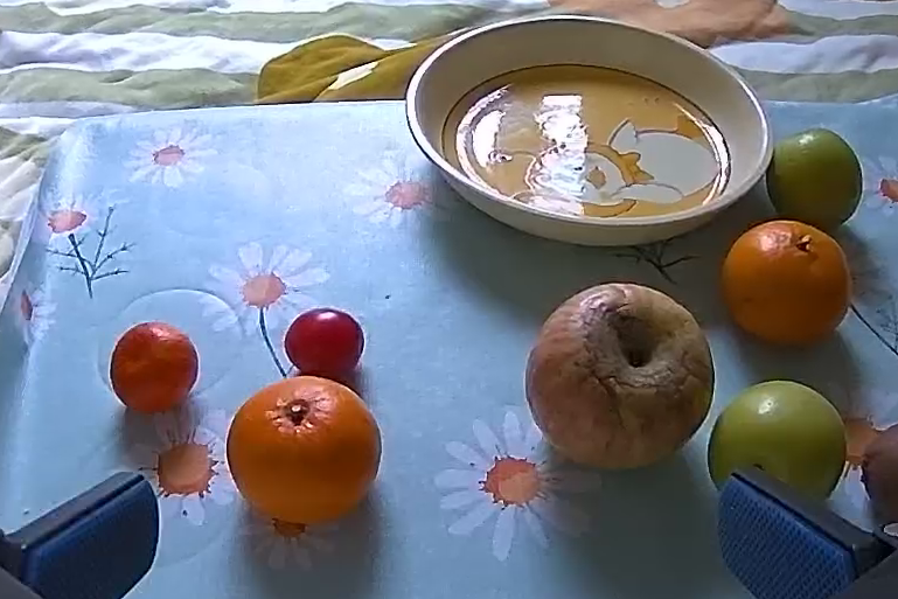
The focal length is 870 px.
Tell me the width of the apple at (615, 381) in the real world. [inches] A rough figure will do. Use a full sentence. From the image, the width of the apple at (615, 381) is estimated at 3 inches.
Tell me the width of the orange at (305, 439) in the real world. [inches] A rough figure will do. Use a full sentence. From the image, the width of the orange at (305, 439) is estimated at 2 inches.
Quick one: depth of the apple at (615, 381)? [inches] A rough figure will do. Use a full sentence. From the viewpoint of this photo, the apple at (615, 381) is 12 inches away.
